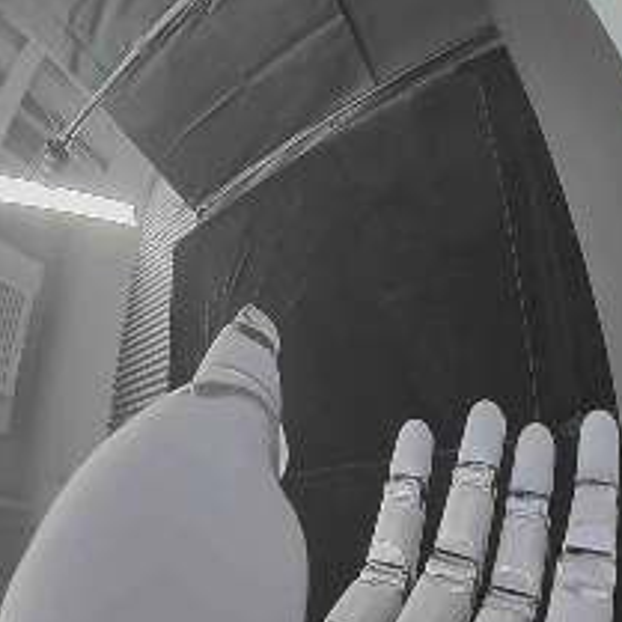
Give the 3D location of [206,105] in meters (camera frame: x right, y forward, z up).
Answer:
(-0.351, 1.366, 0.585)

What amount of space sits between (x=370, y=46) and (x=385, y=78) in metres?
0.099

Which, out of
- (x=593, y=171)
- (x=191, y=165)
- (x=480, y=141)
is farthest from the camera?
(x=191, y=165)

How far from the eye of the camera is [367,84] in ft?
4.100

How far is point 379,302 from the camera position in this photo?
960 millimetres

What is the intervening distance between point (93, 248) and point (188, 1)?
2216 millimetres

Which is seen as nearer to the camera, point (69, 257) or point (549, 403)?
point (549, 403)

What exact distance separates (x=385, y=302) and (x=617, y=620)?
0.711m

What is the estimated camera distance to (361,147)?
114.0 cm

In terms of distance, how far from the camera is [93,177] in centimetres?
272.9

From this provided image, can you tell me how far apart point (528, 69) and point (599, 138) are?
0.261 metres

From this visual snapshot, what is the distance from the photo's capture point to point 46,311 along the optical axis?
220.6 centimetres

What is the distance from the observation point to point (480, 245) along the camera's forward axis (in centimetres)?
86.7

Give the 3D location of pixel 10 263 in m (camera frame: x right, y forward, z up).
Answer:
(-1.790, 2.084, 0.316)

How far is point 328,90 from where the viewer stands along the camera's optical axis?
4.201 ft

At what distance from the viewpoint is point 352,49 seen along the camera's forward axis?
118.3 centimetres

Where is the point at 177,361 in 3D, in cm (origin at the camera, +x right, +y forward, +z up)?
(-43.7, 129.2, -12.4)

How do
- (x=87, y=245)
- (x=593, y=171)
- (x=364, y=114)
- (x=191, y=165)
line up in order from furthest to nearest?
(x=87, y=245), (x=191, y=165), (x=364, y=114), (x=593, y=171)

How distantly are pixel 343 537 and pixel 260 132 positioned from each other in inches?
43.35

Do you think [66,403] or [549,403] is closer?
[549,403]

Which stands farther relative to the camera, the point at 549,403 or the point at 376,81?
the point at 376,81

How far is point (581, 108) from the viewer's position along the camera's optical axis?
1.191 ft

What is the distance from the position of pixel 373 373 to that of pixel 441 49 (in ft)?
2.669
